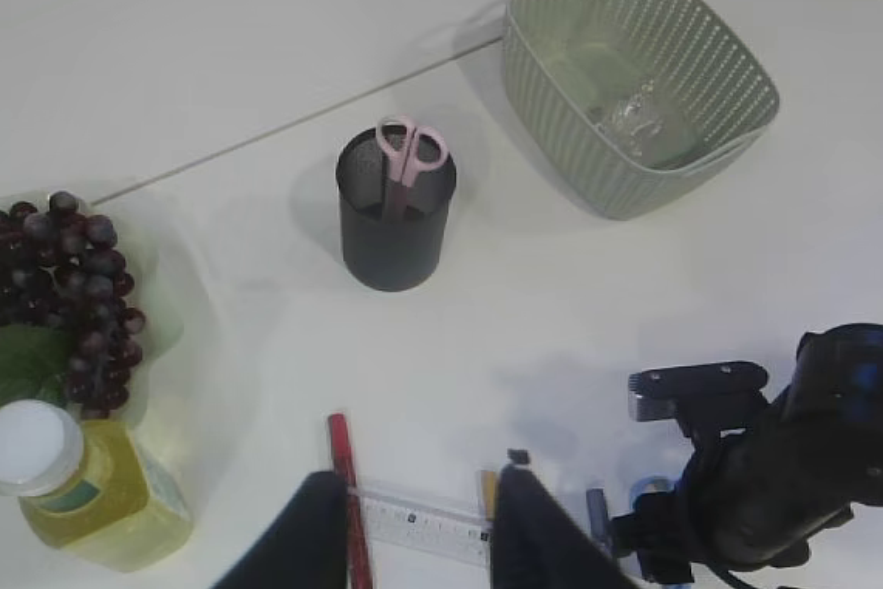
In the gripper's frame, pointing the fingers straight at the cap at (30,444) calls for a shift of 167 mm left and 96 mm down.
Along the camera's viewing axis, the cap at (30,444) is 332 mm out.
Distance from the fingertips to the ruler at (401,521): 419 mm.
